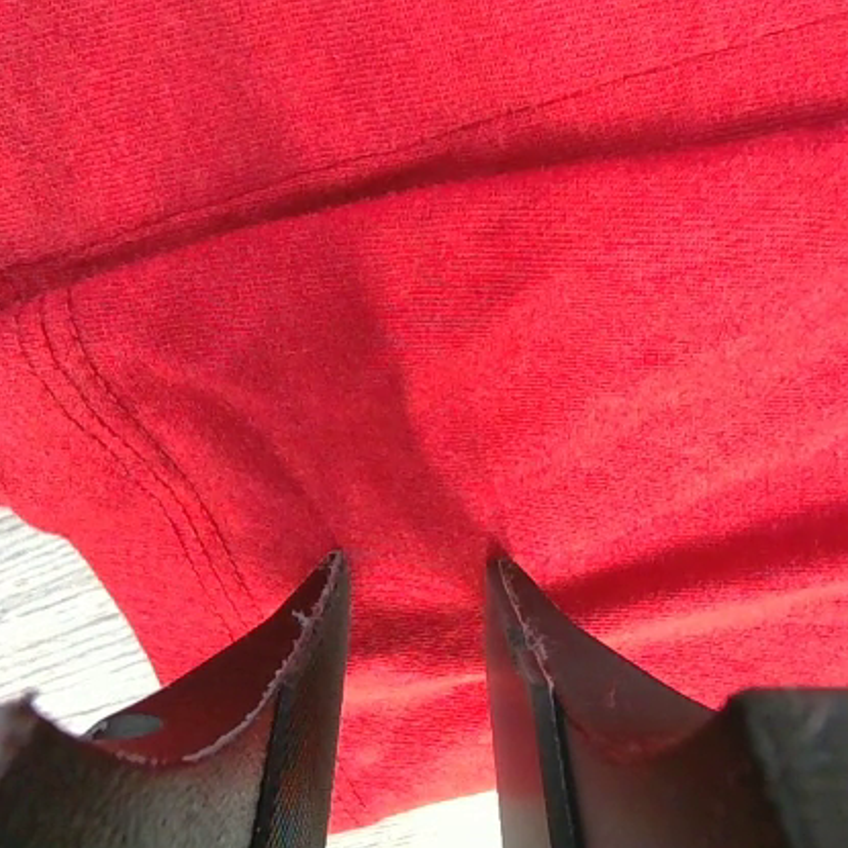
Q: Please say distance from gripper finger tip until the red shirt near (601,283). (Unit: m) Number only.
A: 0.061
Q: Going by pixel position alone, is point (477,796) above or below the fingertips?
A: below
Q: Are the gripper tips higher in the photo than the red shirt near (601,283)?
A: no
